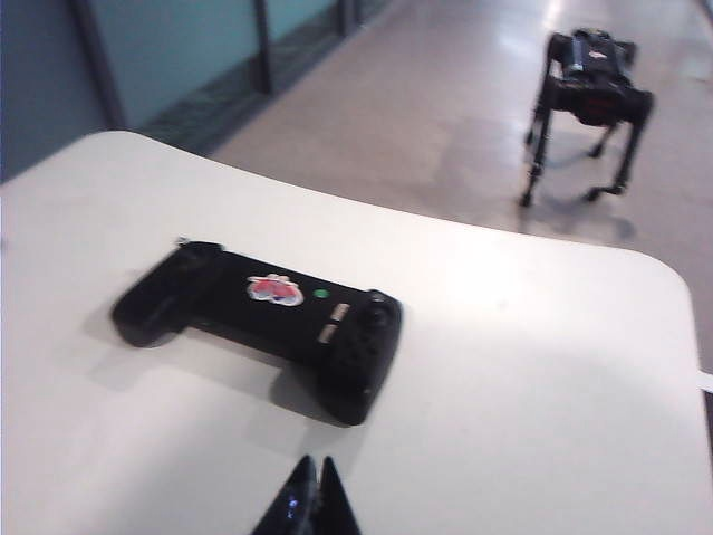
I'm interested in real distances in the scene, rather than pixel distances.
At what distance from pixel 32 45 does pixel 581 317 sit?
55.18 inches

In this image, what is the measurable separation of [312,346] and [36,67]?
4.275 feet

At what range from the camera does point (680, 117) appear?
2.406m

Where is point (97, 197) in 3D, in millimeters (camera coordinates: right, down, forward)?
(-287, -78, 570)

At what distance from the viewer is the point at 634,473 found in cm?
33.8

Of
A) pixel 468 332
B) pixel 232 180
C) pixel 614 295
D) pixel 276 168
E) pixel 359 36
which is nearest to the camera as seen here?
pixel 468 332

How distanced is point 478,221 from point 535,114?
674mm

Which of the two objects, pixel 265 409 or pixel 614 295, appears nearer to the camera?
pixel 265 409

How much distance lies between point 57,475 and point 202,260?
0.603 ft

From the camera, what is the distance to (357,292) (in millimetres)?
424

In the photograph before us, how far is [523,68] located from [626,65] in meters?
1.223

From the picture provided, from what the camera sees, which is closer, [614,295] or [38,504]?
[38,504]

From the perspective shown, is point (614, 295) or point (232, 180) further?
point (232, 180)

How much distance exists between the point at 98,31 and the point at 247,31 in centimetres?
84.5

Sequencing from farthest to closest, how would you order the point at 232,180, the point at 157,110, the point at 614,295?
the point at 157,110 > the point at 232,180 > the point at 614,295

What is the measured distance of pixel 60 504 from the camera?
31.9 centimetres

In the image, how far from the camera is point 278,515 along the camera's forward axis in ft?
0.264

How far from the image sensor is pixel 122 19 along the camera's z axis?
1.508 m

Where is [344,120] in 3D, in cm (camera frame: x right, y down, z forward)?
(-5.6, -67.6, 233.0)

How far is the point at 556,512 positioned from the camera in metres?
0.318

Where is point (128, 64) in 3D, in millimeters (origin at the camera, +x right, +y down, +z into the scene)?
(-698, -623, 1574)

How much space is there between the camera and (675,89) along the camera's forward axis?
8.765 feet

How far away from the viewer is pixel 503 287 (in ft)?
1.548
